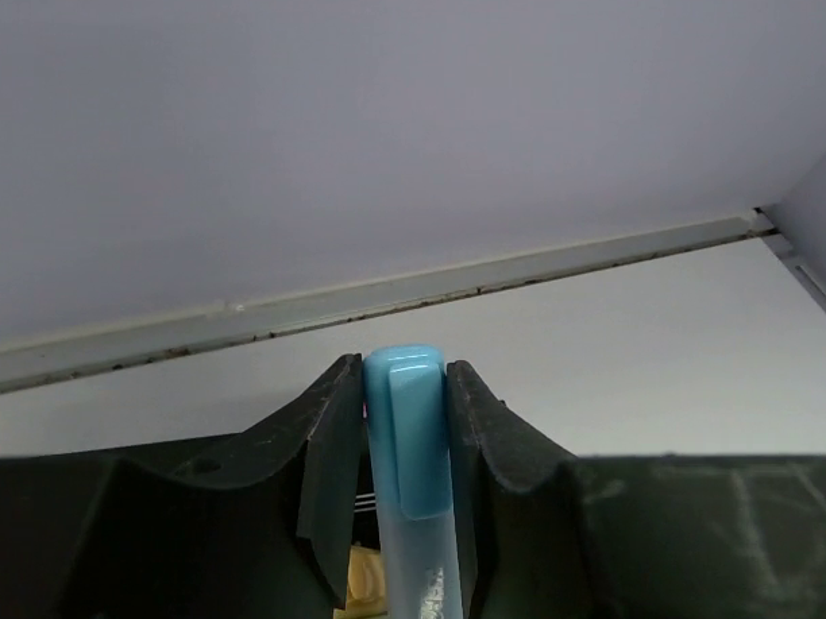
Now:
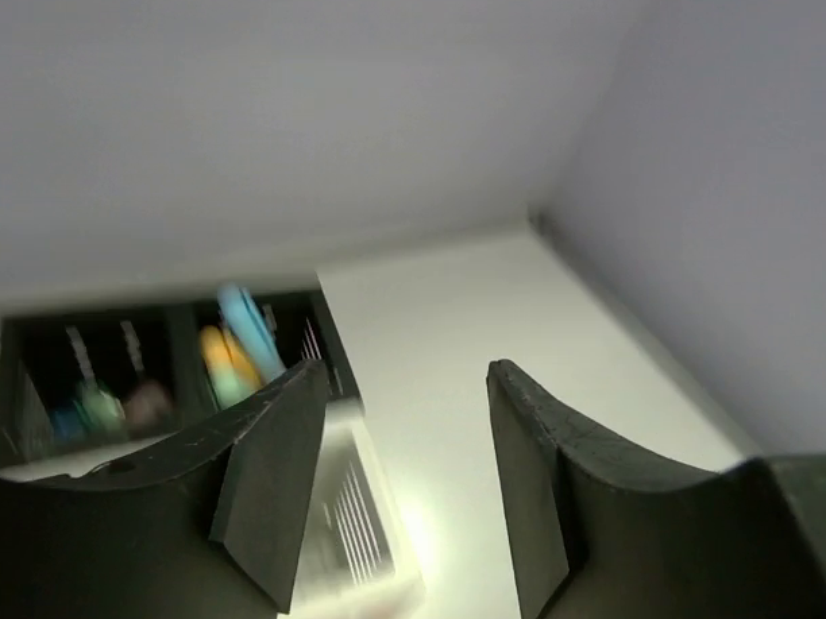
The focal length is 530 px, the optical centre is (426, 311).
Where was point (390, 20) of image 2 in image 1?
out of view
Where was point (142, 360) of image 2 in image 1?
hidden
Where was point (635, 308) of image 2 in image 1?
out of view
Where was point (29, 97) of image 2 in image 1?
[38, 41]
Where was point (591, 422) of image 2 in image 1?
on the gripper
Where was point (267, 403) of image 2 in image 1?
on the gripper
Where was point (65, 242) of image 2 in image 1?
[126, 252]
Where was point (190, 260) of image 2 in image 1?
[296, 270]
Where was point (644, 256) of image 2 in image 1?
out of view
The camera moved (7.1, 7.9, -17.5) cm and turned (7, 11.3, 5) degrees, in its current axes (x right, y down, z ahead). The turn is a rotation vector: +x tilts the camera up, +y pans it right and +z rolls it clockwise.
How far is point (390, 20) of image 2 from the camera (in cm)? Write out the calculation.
In image 1: out of view, so can't triangulate
Depth ≈ 45.9 cm
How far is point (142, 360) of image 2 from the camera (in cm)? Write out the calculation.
In image 1: hidden, so can't triangulate
Depth ≈ 34.9 cm
